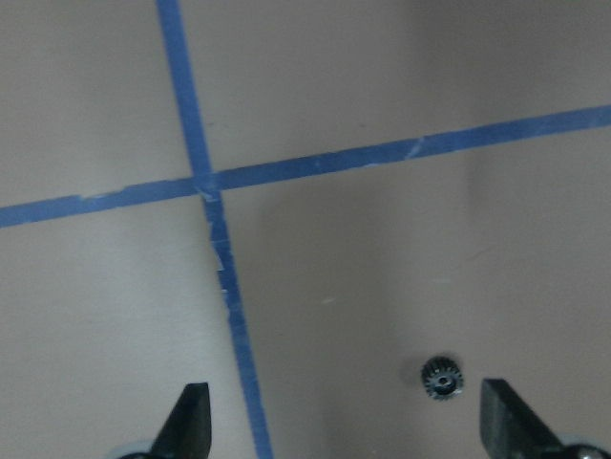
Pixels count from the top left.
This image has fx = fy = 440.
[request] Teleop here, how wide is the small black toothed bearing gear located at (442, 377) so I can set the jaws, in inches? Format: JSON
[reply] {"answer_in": 0.8}
